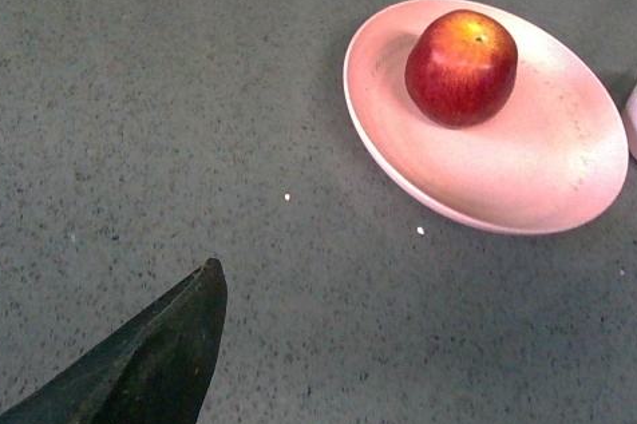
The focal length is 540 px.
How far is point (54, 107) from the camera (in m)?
0.316
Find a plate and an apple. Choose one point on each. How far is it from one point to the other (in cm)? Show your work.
Plate: at (537, 170), depth ≈ 38.9 cm
Apple: at (462, 62), depth ≈ 34.3 cm
Offset across the image ≈ 9.3 cm
Depth offset = 38.9 - 34.3 = 4.6 cm
Straight-line distance = √(offset across the image² + depth offset²) = √(9.3² + 4.6²) = 10.4 cm
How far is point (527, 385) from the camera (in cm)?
29.3
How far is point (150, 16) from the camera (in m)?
0.379
